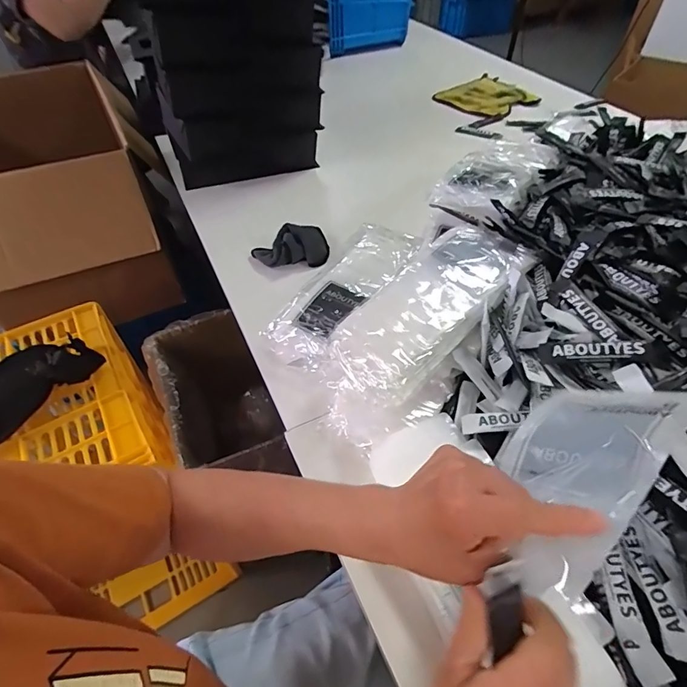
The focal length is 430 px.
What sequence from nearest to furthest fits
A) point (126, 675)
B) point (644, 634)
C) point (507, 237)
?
point (126, 675) < point (644, 634) < point (507, 237)

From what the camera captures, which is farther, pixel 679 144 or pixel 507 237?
pixel 679 144

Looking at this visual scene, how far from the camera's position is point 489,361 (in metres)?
0.51

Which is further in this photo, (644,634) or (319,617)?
(319,617)

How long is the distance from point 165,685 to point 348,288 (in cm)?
49.3

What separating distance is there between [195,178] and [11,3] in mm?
934

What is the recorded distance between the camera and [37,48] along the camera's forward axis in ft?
4.28

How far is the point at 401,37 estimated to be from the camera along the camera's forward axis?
1623 mm

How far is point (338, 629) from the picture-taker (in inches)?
20.11

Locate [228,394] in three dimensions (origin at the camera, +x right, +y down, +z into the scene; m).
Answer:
(-0.269, 0.118, 0.992)

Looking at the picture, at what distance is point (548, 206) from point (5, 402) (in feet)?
2.85

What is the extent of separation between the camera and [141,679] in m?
0.26

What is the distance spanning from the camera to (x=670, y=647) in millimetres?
350

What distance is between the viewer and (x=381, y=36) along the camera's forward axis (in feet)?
5.09

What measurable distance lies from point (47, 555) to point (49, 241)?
3.291 ft

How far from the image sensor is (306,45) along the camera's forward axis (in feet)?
2.71

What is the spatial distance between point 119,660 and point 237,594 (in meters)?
0.92

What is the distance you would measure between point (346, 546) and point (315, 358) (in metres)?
0.26

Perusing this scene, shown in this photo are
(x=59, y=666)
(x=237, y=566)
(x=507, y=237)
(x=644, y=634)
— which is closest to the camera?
(x=59, y=666)

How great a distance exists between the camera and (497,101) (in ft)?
3.96

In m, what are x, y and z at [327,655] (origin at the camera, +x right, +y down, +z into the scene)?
(-0.019, 0.367, 0.500)

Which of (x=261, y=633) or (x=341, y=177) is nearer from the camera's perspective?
(x=261, y=633)

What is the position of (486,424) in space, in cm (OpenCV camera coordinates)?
(15.6, 8.9, 46.6)
